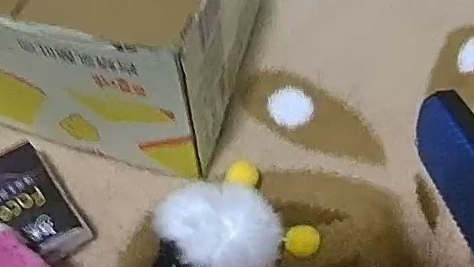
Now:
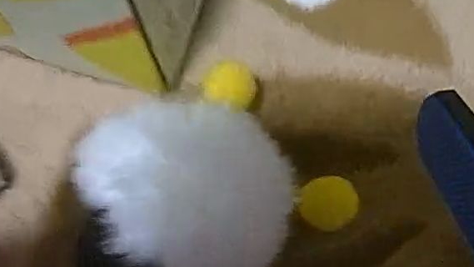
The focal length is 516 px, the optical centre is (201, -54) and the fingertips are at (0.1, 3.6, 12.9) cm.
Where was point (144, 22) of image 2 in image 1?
[196, 138]
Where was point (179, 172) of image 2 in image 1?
[221, 218]
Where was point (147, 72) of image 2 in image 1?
[191, 166]
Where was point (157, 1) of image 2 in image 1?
[203, 125]
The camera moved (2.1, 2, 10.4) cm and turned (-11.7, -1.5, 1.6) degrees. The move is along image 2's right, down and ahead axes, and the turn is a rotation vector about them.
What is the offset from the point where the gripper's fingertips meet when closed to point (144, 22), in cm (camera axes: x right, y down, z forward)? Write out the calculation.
Match in image 1: (196, 138)
Lens distortion: small
With the camera's turn undone = (196, 138) rotated by (11.7, 1.5, -1.6) degrees = (213, 25)
Disparity in x = 213 − 144 = 69 px
Pixels from centre = 213 − 201 = 12 px
Depth = (focal length × move right − pixels from centre × move ahead) ÷ disparity = (516 × 2.1 − 12 × 10.4) ÷ 69 = (1083.6 − 124.8) ÷ 69 = 958.8 ÷ 69 = 13.9 cm
Right of the camera = (x − centre x) × depth ÷ focal length = (144 − 201) × 13.9 ÷ 516 = -1.5 cm
Down from the camera = (y − centre y) × depth ÷ focal length = (22 − (-54)) × 13.9 ÷ 516 = 2.0 cm
Offset = (right, down, depth) − fingertips = (-1.5, 2.0, 13.9) − (0.1, 3.6, 12.9) = (-1.6, -1.6, 1.0) cm
Between the fingers? maybe
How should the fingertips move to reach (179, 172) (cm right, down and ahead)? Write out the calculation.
Match in image 1: (221, 218)
Lens distortion: too large to triangulate
Depth by eye ≈ 11.2 cm
Right of the camera ≈ -0.5 cm
Down from the camera ≈ 5.3 cm
Offset = (right, down, depth) − fingertips = (-0.5, 5.3, 11.2) − (0.1, 3.6, 12.9) = (-0.6, 1.7, -1.7) cm
Between the fingers? maybe
